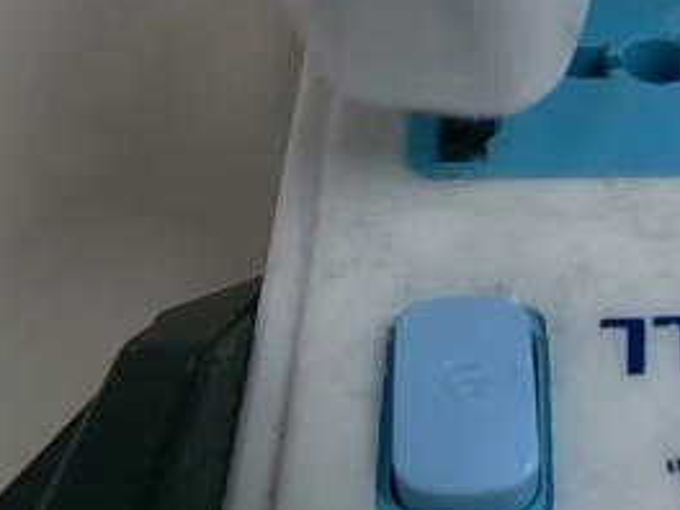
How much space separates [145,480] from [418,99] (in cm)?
3.4

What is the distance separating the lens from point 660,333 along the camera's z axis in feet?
0.259

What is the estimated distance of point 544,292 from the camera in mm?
83

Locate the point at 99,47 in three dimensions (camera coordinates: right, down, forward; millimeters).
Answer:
(-35, -31, 154)

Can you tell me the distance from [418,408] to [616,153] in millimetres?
33

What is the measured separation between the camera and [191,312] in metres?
0.089

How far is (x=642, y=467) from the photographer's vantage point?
0.072 m

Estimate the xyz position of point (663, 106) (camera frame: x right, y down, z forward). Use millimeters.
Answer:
(31, -14, 94)

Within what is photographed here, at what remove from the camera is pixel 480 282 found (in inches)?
3.33

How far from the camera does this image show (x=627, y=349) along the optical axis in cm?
7.9

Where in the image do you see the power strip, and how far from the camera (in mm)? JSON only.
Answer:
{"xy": [609, 390], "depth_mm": 77}

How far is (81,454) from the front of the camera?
2.83 inches

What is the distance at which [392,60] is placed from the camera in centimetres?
7.4
